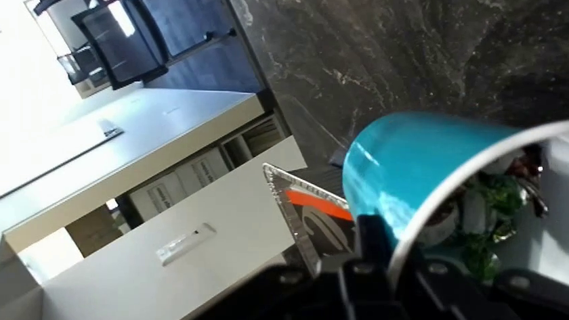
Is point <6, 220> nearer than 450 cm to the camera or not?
Yes
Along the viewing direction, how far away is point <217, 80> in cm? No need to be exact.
355 cm
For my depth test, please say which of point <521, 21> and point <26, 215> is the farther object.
Point <26, 215>
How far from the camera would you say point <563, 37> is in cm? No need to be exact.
29 cm
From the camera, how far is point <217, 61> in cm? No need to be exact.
334 cm
